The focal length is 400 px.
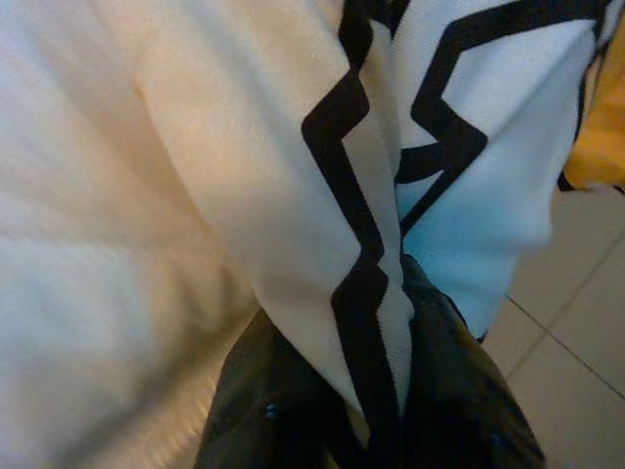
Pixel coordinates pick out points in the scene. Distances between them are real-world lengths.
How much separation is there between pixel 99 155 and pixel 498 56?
0.079 metres

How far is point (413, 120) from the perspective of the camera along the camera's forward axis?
82mm

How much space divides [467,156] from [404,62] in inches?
1.00

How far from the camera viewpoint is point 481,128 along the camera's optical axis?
8.4 cm

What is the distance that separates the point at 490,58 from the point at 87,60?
0.245 feet

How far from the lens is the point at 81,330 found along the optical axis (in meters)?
0.077

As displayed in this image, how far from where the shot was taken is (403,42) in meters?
0.075

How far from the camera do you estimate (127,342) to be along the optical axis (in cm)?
7.9

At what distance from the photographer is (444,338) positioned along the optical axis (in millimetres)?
62

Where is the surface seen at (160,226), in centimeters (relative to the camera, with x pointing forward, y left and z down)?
(7.7, 3.0, -0.2)

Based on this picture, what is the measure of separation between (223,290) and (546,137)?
84mm

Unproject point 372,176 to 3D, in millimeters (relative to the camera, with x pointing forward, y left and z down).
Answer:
(66, -9, -10)

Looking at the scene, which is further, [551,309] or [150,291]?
[551,309]

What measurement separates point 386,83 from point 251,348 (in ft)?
0.173

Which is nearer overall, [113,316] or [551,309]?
[113,316]

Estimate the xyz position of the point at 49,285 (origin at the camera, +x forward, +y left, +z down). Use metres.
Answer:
(0.076, 0.051, 0.010)

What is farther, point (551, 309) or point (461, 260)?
point (551, 309)

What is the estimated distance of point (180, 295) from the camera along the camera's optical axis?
8.0 cm

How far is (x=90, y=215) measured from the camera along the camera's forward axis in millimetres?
76

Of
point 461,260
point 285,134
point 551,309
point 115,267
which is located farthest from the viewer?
point 551,309

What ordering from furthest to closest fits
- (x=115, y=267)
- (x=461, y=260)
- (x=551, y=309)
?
(x=551, y=309)
(x=461, y=260)
(x=115, y=267)

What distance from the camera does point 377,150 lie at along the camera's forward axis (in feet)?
0.219

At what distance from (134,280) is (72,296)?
0.039 ft
